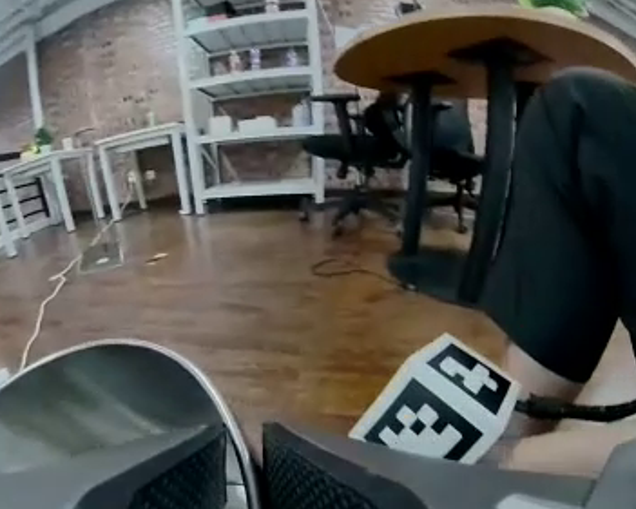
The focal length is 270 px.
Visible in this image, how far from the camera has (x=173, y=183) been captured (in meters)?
2.57

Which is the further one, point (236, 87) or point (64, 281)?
point (236, 87)

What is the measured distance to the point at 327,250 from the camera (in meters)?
1.24

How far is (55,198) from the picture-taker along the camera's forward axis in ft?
7.74

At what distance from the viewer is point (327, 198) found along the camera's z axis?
8.338ft

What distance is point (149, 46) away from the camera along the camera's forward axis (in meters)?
2.07

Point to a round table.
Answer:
[481,44]

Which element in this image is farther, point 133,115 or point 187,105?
point 133,115

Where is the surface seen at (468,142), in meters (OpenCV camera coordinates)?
(1.126, -0.829, 1.974)

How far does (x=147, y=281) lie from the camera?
90.9cm

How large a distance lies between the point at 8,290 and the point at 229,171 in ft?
6.96

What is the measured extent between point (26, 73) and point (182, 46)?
8.609 ft

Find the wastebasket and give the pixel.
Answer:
(55,397)

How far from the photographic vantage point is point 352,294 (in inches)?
34.53

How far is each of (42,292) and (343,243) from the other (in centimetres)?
140.3

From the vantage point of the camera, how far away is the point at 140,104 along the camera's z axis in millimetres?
2252

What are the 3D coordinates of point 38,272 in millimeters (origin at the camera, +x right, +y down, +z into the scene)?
(-1468, 49, 985)

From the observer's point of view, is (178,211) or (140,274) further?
(178,211)

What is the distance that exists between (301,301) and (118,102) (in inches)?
117.10
